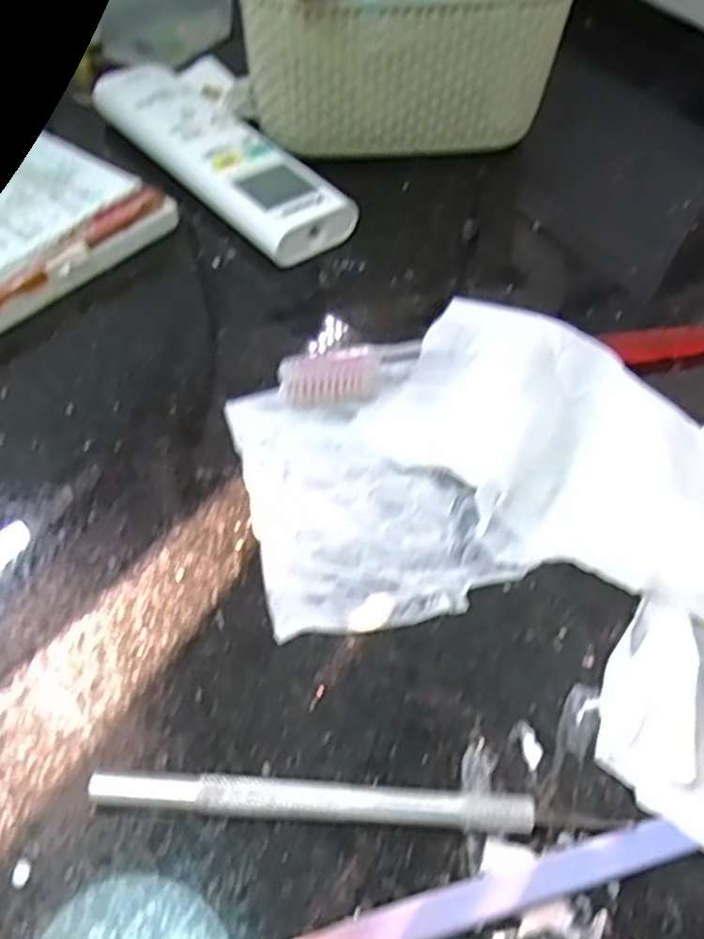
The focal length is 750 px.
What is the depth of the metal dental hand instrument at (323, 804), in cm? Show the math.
Edges: (88, 787), (625, 825)
Real size across the view ~ 14.3 cm
Size in the image = sqrt((625 - 88)**2 + (825 - 787)**2) = 538 px
Depth = focal length * real size / size in the image = 750 * 14.3 / 538 = 19.9 cm
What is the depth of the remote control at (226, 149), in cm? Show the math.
Edges: (128, 67), (339, 245)
Real size across the view ~ 14.2 cm
Size in the image = sqrt((339 - 128)**2 + (245 - 67)**2) = 276 px
Depth = focal length * real size / size in the image = 750 * 14.2 / 276 = 38.6 cm
